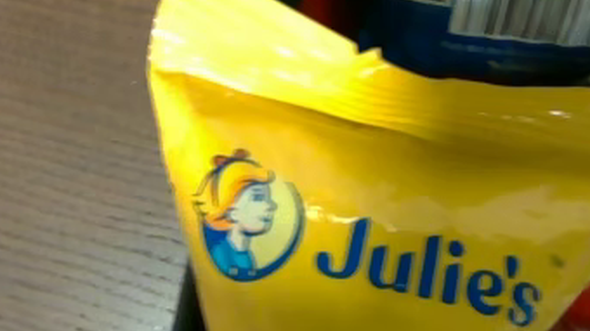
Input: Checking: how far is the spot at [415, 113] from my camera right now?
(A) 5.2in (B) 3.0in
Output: (B) 3.0in
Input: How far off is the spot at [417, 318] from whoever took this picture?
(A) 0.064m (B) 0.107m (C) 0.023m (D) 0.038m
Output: (A) 0.064m
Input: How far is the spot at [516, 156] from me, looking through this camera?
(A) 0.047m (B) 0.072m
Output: (B) 0.072m
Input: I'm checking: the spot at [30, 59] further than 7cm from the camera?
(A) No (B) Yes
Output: (B) Yes
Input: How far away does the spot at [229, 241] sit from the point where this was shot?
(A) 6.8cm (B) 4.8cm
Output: (A) 6.8cm
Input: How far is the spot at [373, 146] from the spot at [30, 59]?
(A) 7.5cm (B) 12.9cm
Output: (B) 12.9cm
